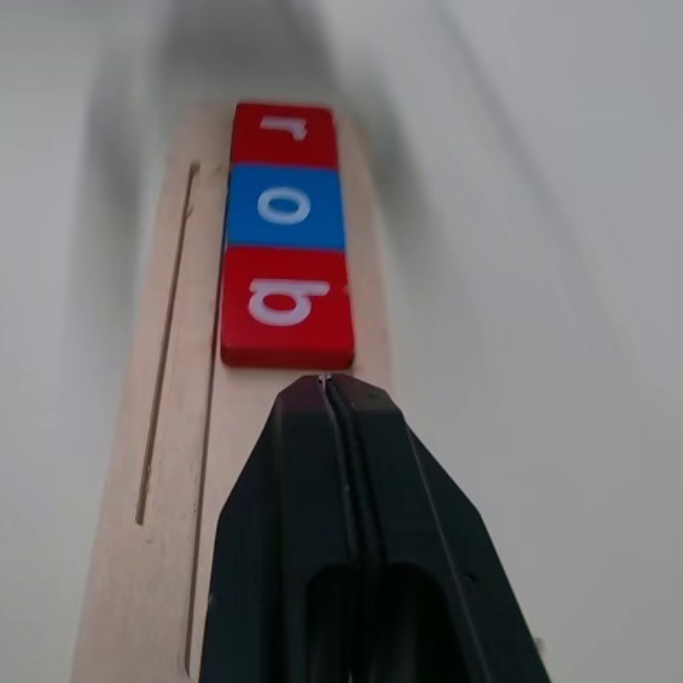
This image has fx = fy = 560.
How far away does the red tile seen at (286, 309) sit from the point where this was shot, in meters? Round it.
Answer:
0.13 meters.
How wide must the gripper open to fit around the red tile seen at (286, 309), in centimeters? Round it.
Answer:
3 centimeters.
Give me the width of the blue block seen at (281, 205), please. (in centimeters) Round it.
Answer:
3 centimeters.
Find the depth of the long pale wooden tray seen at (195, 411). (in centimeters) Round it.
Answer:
13 centimeters.
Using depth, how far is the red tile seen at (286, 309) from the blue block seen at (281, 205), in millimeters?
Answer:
34 millimeters.
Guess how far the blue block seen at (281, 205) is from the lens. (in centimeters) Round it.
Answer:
15 centimeters.
